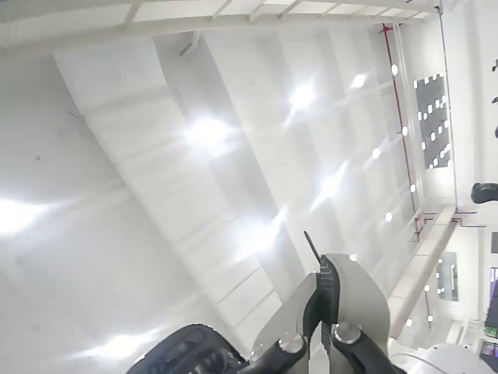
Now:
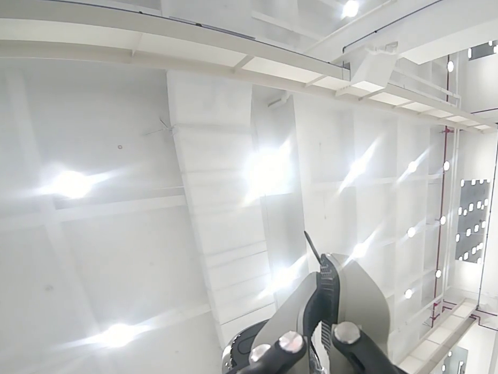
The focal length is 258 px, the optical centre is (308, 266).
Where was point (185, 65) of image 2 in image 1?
[70, 40]
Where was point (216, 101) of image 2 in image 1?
[119, 70]
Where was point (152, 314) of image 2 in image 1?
[143, 317]
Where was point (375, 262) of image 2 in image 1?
[348, 197]
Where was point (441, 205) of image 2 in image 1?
[399, 115]
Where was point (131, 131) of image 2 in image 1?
[41, 136]
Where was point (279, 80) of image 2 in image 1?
[181, 21]
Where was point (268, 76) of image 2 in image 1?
[168, 22]
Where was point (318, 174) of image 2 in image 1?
[261, 118]
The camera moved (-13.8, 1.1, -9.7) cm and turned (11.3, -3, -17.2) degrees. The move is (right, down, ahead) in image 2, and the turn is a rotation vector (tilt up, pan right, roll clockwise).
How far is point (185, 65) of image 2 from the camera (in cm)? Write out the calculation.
Match in image 1: (70, 40)
Lens distortion: too large to triangulate
Depth by eye ~ 340.6 cm
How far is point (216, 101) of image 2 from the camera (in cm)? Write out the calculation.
Match in image 1: (119, 70)
Lens distortion: too large to triangulate
Depth by eye ~ 404.8 cm
